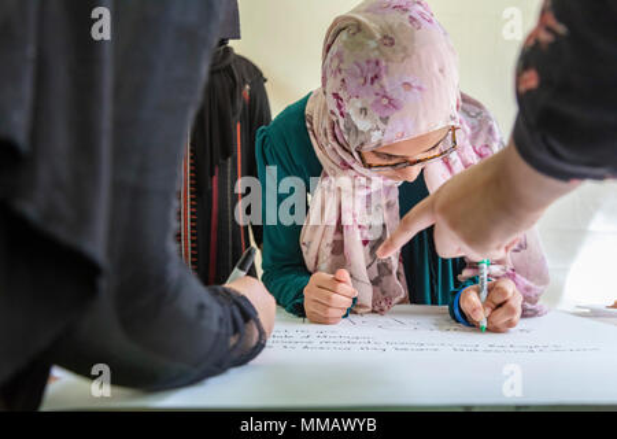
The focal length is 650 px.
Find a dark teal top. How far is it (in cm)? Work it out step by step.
Position in the image: (287, 238)
Edge pixels: (257, 161), (449, 303)
Span in pixels = sqrt((449 - 257)^2 + (303 - 161)^2) = 239 px
Real span: about 41.3 cm
Distance = focal length * real span / span in pixels = 650 * 41.3 / 239 = 112.3 cm
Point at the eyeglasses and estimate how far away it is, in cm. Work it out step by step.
Position in the image: (432, 152)
Edge pixels: (366, 168), (455, 143)
Span in pixels = sqrt((455 - 366)^2 + (168 - 143)^2) = 92 px
Real span: about 13.4 cm
Distance = focal length * real span / span in pixels = 650 * 13.4 / 92 = 94.7 cm
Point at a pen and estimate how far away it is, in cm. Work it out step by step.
Position in the image: (483, 288)
Edge pixels: (483, 331), (484, 259)
Span in pixels = sqrt((484 - 483)^2 + (331 - 259)^2) = 72 px
Real span: about 10.2 cm
Distance = focal length * real span / span in pixels = 650 * 10.2 / 72 = 92.1 cm
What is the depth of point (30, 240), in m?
0.49
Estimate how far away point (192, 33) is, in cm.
53.8
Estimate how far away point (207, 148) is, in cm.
134.4
